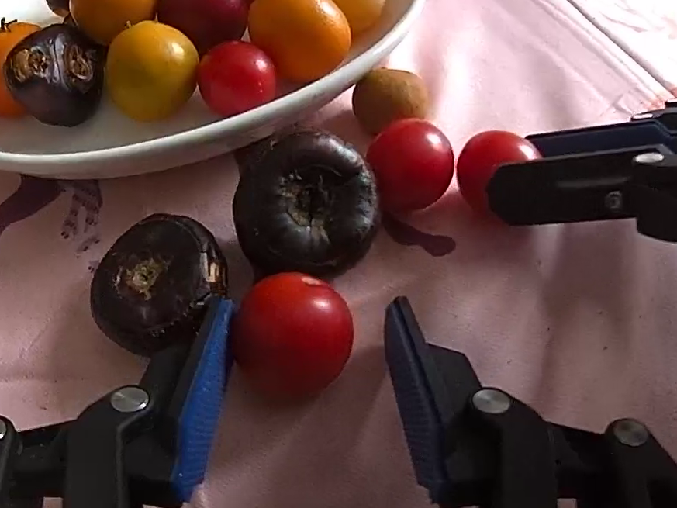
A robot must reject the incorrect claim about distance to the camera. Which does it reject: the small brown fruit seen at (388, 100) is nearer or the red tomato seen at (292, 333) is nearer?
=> the small brown fruit is nearer
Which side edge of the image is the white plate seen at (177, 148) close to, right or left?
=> left
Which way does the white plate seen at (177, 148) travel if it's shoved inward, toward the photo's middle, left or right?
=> right
